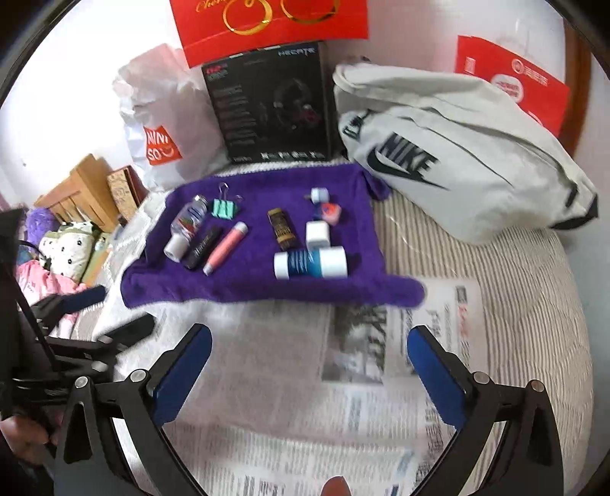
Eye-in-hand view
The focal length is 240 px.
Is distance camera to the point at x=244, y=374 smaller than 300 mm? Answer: yes
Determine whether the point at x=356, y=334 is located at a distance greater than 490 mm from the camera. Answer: no
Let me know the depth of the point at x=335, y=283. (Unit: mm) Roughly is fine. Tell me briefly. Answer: The z-distance from the camera to the point at x=335, y=283 is 225 mm.
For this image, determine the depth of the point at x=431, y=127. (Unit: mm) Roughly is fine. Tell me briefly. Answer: In this image, the depth of the point at x=431, y=127 is roughly 236 mm.
